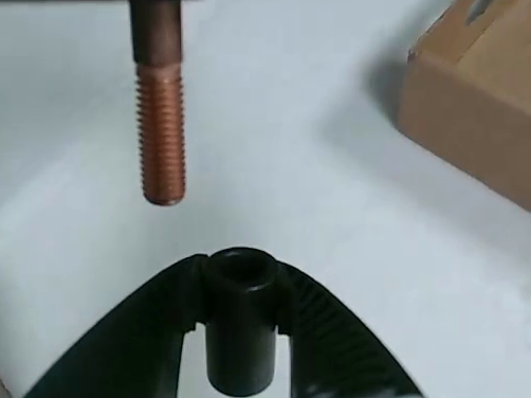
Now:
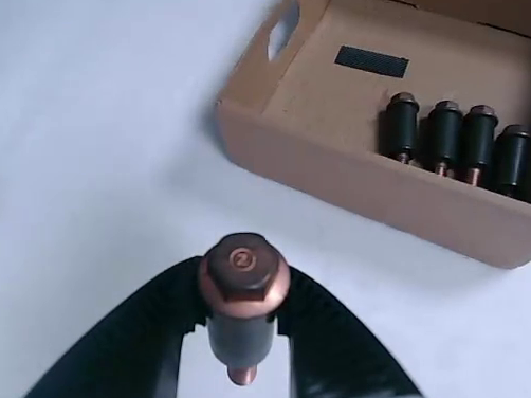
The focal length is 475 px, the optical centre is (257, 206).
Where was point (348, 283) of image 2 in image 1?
[510, 287]
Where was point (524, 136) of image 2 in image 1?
out of view
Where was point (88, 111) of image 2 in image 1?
[252, 49]
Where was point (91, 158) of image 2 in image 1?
[247, 96]
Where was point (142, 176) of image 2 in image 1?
[296, 124]
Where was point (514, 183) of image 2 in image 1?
out of view
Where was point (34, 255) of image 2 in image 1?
hidden
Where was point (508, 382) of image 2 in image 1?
out of view
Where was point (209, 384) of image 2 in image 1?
hidden
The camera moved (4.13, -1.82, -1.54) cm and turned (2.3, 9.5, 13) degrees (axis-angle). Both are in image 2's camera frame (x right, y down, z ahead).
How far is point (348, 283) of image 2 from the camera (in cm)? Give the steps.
Match in image 1: (510, 287)
Lens distortion: small
Without the rotation = (510, 287) rotated by (-2.3, -9.5, -13) degrees = (431, 253)
Parallax in x = 431 - 348 = 83 px
Pixels from centre = 431 - 257 = 174 px
Depth = (focal length · move right - pixels from centre · move ahead) / parallax = (475 · 4.13 - 174 · (-1.54)) / 83 = (1961.75 - (-267.96)) / 83 = 2229.71 / 83 = 26.9 cm
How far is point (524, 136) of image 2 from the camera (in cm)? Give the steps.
Match in image 1: out of view, so can't triangulate
Estimated depth ≈ 28.6 cm
